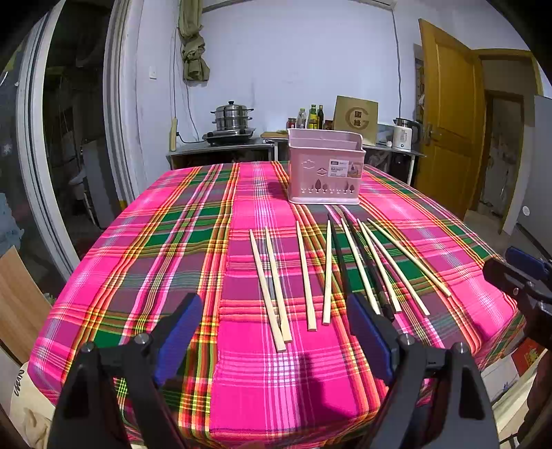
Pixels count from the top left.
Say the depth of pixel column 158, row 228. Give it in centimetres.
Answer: 33.2 cm
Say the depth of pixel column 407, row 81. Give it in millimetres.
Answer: 1223 mm
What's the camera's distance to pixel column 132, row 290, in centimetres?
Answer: 20.6 cm
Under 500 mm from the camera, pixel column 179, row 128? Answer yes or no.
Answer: no
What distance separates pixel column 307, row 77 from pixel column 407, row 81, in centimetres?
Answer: 94.1 cm
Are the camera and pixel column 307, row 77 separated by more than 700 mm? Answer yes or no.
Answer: yes
